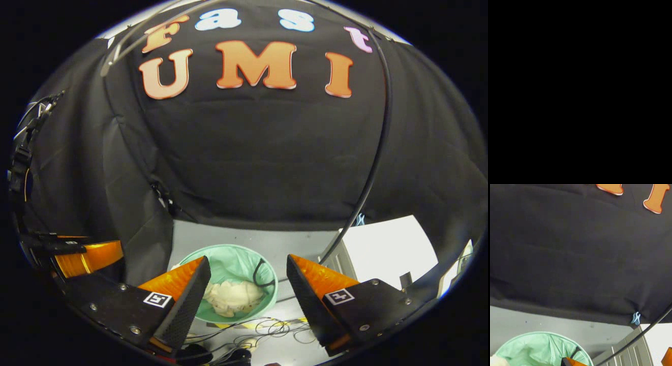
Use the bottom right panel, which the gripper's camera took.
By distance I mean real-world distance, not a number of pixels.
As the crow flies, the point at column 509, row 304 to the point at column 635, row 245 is 0.948 m.
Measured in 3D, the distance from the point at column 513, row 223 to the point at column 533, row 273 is 0.348 m.
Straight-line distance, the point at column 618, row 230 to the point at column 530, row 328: 0.998 m.
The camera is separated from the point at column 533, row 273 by 0.862 m.
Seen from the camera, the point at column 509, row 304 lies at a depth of 1.033 m.
